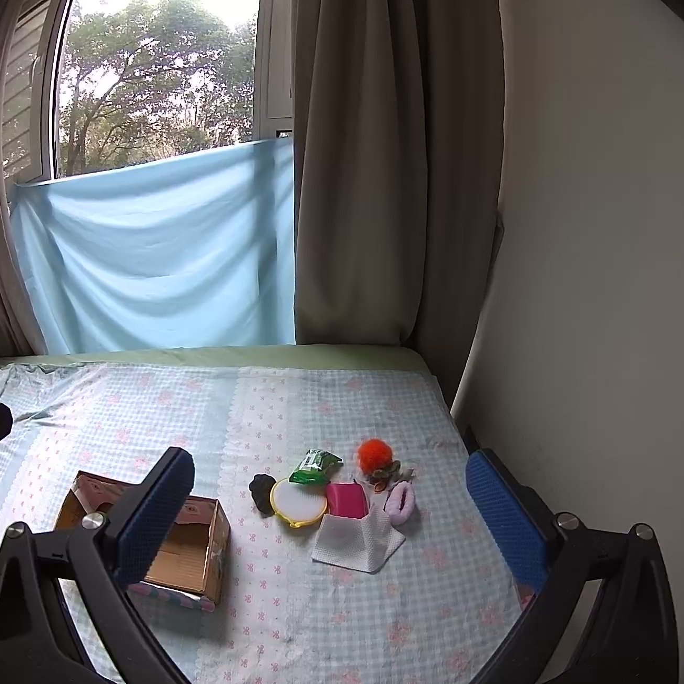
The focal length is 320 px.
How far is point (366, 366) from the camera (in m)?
0.93
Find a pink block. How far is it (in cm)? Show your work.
Location: (347, 499)
Edges: (327, 502), (367, 498)
Span in pixels = √((367 - 327)² + (502 - 498)²) = 40 px
True span ≈ 7.2 cm
Distance from the camera = focal length · true span / span in pixels = 320 · 7.2 / 40 = 57.6 cm
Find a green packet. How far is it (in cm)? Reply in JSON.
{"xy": [315, 466], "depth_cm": 59.6}
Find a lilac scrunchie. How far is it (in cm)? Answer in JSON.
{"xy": [401, 504], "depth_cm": 53.9}
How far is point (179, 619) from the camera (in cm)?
36.7
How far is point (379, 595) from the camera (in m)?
0.43
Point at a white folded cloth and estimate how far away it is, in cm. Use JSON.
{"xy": [356, 540], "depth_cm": 51.5}
